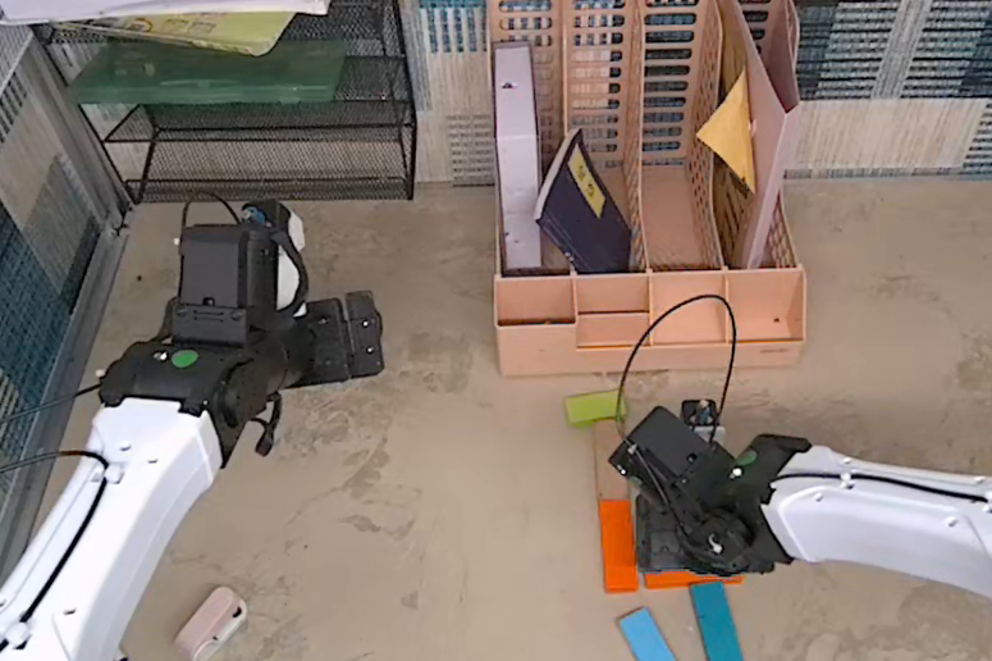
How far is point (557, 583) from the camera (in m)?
0.901
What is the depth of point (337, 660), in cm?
86.7
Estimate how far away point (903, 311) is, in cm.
111.5
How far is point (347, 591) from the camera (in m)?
0.914
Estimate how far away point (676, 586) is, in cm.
91.2
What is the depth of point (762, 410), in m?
1.033
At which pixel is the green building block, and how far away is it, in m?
(584, 404), 1.034 m
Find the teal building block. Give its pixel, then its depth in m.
(711, 603), 0.897 m
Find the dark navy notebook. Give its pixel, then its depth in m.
(581, 206), 1.080 m
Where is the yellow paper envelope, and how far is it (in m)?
(726, 133), 0.924 m
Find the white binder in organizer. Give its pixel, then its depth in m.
(512, 63), 1.065 m
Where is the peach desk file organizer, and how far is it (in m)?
(641, 205), 1.191 m
